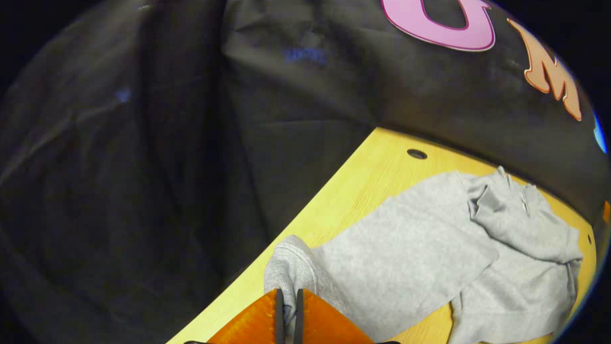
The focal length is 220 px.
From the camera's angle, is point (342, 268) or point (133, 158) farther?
point (133, 158)

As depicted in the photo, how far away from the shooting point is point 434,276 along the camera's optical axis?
186 millimetres

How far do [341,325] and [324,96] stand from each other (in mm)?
605

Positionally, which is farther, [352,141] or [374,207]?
[352,141]

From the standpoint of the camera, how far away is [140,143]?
323 mm

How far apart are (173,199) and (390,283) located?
484 mm

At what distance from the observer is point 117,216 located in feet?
0.99

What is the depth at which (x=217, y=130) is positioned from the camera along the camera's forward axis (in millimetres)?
541

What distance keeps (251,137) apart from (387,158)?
1.360 ft

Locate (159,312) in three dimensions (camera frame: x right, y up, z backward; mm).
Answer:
(-421, -439, -377)

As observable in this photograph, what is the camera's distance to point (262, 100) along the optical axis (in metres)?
0.59

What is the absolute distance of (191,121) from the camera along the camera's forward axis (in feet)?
1.43

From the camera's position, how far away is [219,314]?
6.53 inches

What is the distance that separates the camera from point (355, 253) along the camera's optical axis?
229mm

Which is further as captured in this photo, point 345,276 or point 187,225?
point 187,225

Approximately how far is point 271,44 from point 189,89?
0.27 meters

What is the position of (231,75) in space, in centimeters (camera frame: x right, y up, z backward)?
(-20.1, 32.1, -53.4)
